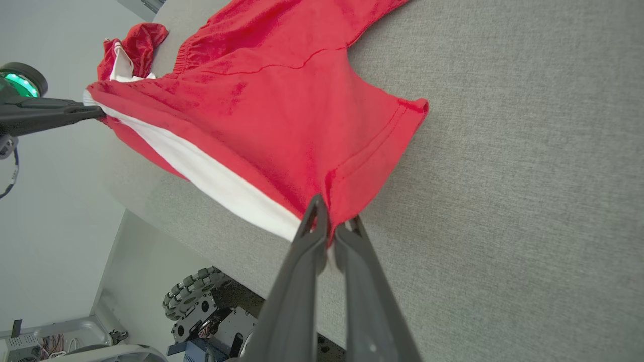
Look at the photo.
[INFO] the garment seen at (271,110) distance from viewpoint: 24.7 cm
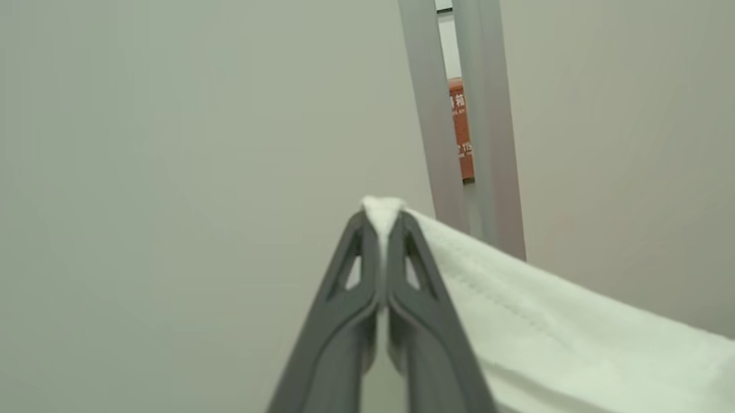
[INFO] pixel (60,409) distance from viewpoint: 44.6 cm
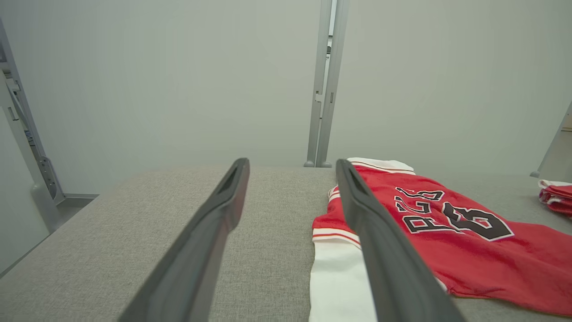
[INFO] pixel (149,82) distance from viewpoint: 71.4 cm
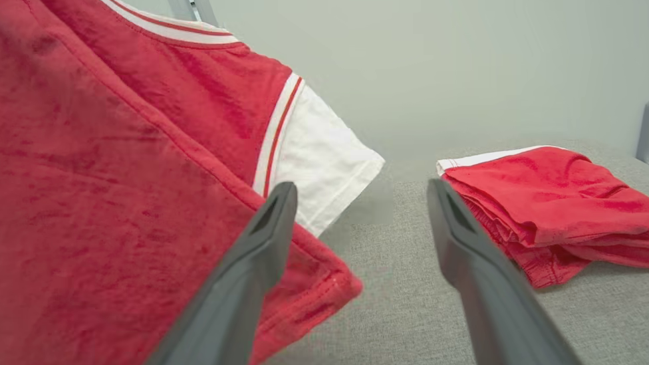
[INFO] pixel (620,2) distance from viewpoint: 60.2 cm
